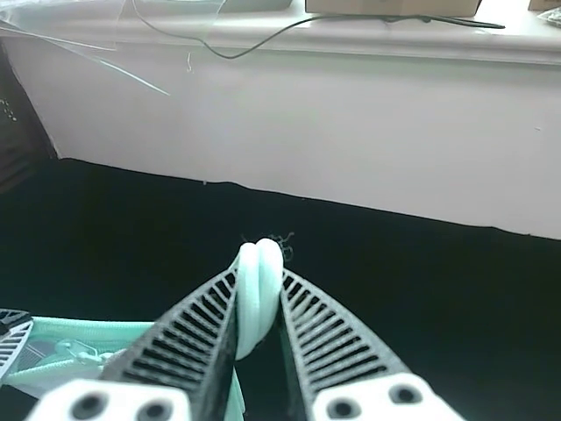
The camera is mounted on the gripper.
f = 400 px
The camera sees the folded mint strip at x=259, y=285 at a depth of 0.123 metres.
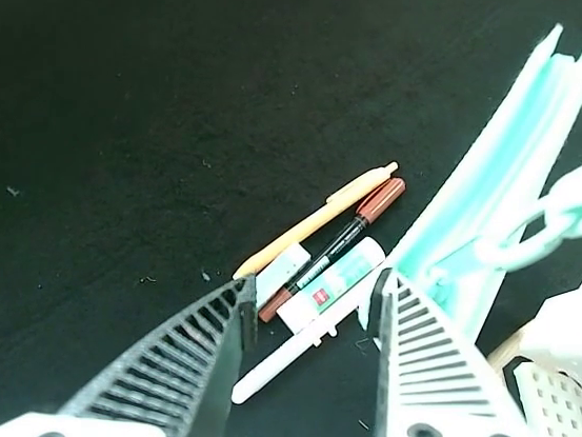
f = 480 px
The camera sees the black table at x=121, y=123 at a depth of 0.324 metres.
